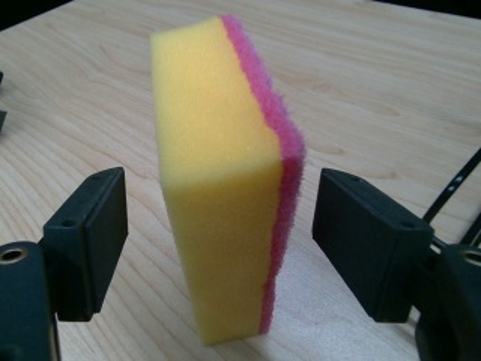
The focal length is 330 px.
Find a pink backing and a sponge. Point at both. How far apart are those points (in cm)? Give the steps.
Pink backing: at (271, 103), depth ~ 7.2 cm
Sponge: at (227, 133), depth ~ 6.8 cm
Gap in the image plane ~ 1.2 cm
Depth gap = 7.2 - 6.8 = 0.4 cm
Distance = sqrt(gap in the image plane**2 + depth gap**2) = sqrt(1.2**2 + 0.4**2) = 1.3 cm
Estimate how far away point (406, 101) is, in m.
0.236
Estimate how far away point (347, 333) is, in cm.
13.9
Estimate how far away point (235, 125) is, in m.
0.069
